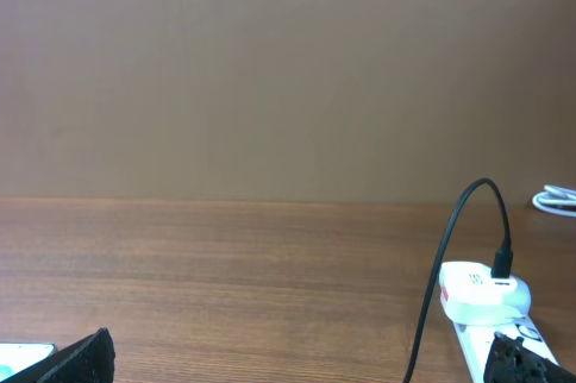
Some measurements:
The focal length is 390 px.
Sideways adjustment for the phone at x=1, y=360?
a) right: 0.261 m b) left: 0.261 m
b)
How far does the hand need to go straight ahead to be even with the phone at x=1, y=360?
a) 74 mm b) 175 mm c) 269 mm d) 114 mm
b)
